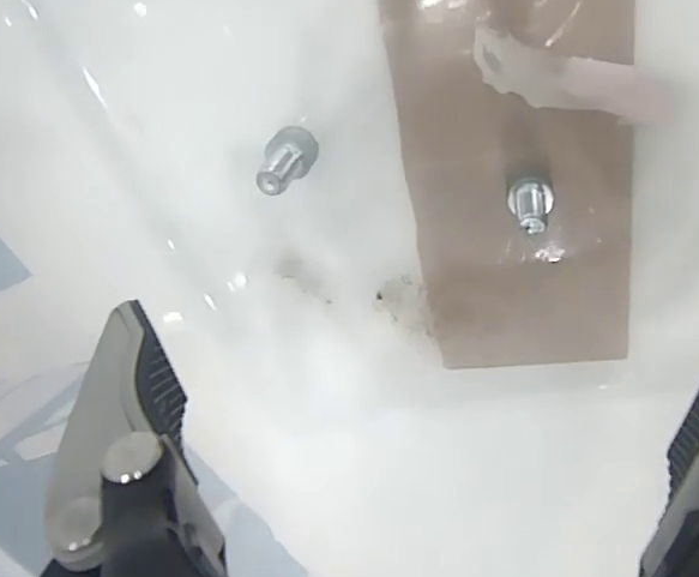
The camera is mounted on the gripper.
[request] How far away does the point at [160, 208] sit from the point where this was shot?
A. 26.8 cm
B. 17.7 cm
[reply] B
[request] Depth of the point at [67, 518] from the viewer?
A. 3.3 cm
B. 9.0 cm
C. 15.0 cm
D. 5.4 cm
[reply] B
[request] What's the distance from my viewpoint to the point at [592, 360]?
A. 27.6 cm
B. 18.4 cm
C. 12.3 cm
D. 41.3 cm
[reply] B
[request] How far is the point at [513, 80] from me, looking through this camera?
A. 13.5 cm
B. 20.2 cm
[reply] A
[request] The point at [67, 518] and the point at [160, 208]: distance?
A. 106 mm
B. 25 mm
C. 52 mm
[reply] A
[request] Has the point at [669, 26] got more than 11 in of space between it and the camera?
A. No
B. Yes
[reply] A
